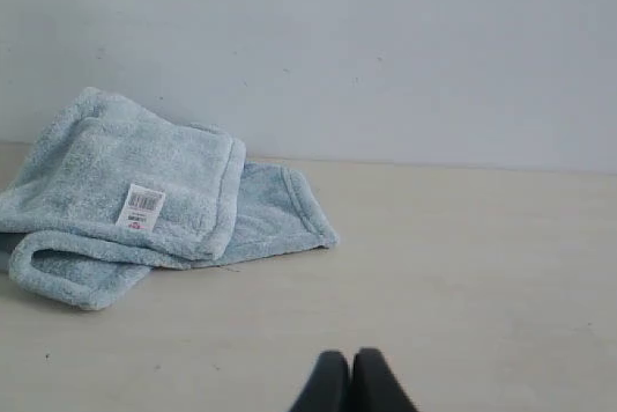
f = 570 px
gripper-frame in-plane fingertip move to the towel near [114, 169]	20.0 cm left and 4.1 cm down
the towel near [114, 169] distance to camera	49.0 cm
